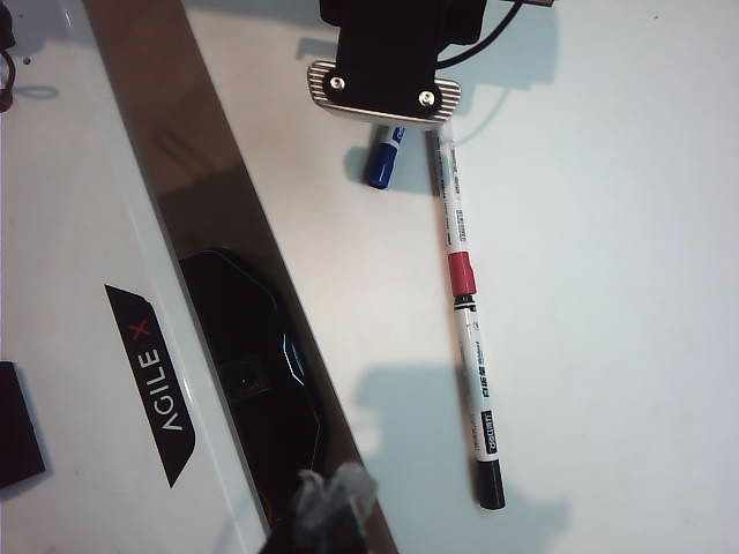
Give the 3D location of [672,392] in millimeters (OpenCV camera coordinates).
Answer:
(215, 86, 384)

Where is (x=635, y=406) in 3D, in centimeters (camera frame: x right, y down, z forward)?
(18.8, 9.5, 38.2)

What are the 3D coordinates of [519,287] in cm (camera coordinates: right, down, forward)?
(10.7, 0.9, 39.3)

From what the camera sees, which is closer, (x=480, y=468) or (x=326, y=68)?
(x=326, y=68)

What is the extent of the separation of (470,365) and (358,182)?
160 millimetres

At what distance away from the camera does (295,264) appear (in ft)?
1.281

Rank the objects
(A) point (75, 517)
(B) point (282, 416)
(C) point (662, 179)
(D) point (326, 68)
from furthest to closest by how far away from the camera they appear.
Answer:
(B) point (282, 416)
(C) point (662, 179)
(A) point (75, 517)
(D) point (326, 68)

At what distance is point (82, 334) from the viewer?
38.0 cm

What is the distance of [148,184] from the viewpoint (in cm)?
40.4

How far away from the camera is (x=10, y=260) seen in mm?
388

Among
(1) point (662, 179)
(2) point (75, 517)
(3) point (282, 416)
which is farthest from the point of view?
(3) point (282, 416)

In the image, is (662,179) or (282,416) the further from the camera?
(282,416)

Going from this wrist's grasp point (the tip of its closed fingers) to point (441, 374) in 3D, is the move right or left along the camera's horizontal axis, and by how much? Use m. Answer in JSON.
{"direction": "right", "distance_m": 0.057}

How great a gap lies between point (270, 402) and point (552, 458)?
702mm

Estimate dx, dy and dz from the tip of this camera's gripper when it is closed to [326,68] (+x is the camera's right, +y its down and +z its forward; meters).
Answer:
(-0.016, -0.142, 0.171)

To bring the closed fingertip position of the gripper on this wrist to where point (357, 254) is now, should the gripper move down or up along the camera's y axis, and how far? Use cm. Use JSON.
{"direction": "up", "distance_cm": 5.3}

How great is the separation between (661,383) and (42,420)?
44.3 cm

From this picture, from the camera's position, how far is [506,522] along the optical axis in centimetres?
36.8

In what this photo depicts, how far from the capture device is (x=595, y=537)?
368 millimetres

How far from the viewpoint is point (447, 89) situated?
0.881ft

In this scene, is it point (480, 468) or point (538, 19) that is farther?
point (538, 19)

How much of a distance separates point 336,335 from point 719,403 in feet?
0.929

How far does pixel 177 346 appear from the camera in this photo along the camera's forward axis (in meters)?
0.381

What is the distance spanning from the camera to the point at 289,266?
0.390m

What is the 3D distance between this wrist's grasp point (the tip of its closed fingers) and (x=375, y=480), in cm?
28.1

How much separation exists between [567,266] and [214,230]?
89.5 cm

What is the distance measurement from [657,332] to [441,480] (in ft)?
0.630
